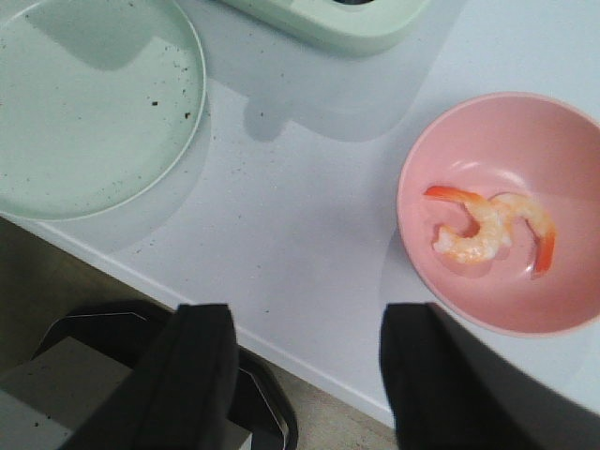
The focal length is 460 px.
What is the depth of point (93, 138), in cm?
32.2
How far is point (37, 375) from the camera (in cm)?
72.6
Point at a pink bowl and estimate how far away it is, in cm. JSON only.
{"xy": [530, 144], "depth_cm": 29.3}
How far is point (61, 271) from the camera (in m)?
1.102
